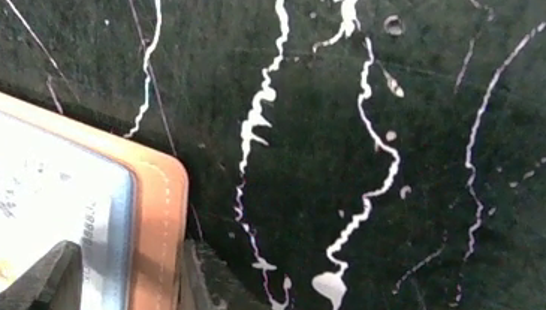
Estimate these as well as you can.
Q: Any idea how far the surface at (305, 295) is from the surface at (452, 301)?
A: About 3.0 cm.
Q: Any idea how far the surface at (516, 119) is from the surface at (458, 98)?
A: About 0.9 cm.
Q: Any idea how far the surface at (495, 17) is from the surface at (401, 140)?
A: About 2.5 cm.
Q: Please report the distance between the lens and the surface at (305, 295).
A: Approximately 14.2 cm.
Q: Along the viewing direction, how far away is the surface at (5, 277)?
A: 16.7 cm from the camera.
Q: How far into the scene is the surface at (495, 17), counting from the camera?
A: 10.7 cm, roughly.
